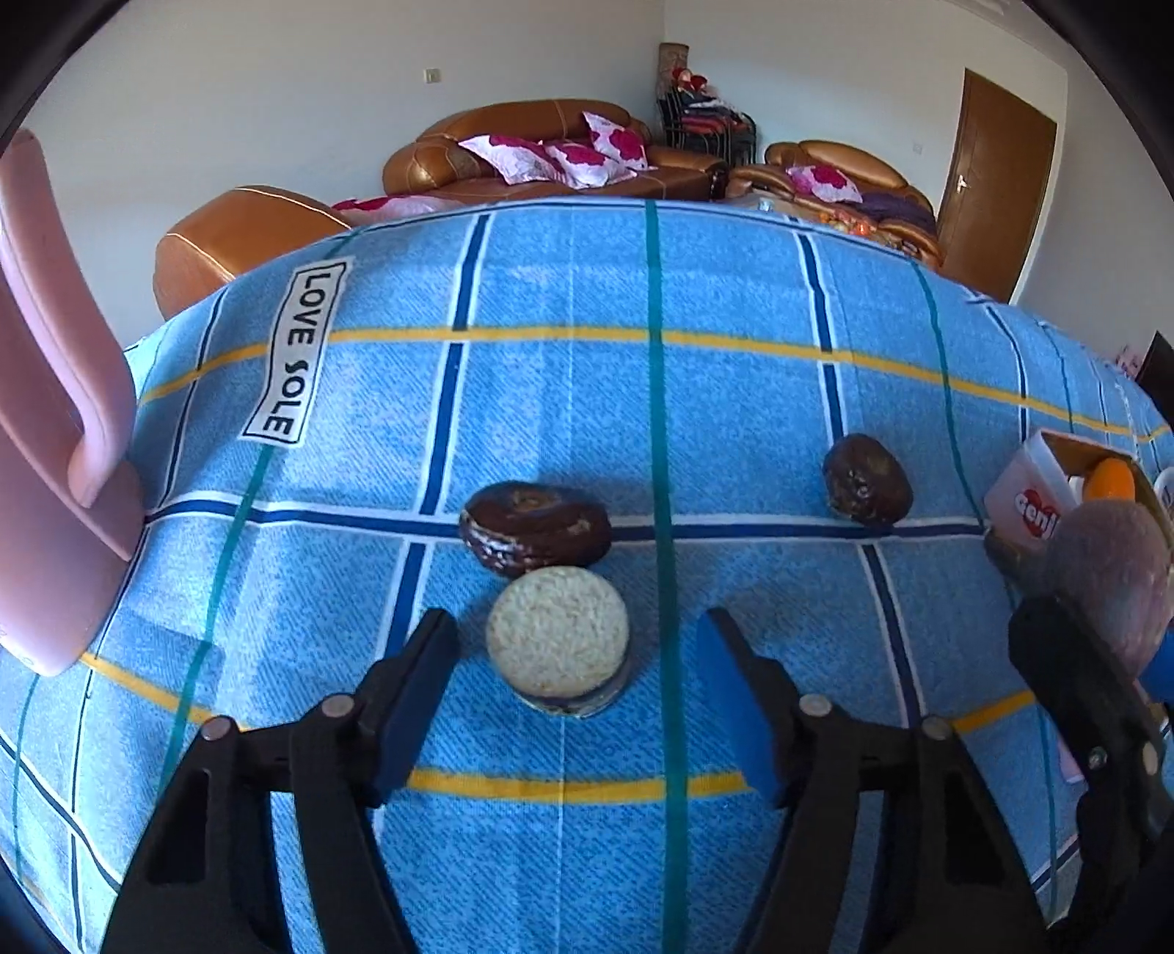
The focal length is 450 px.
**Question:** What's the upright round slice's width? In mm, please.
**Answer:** 32 mm.

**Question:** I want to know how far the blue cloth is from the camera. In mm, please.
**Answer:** 162 mm.

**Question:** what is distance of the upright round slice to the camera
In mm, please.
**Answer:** 94 mm.

